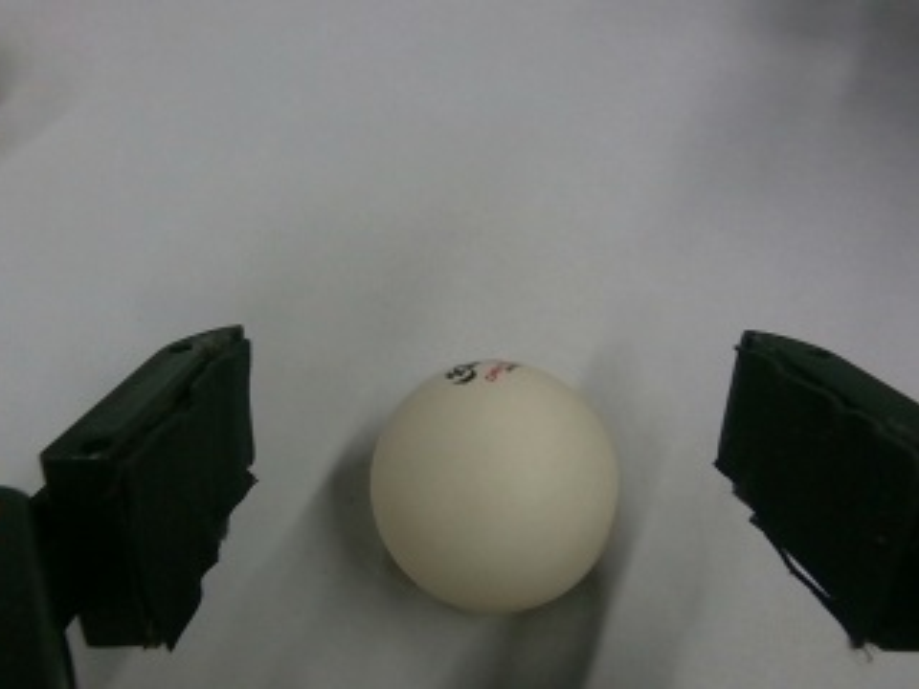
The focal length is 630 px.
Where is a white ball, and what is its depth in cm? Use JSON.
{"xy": [495, 463], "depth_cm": 8.7}
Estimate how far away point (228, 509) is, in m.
0.088
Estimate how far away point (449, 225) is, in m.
0.153
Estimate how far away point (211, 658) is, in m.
0.105
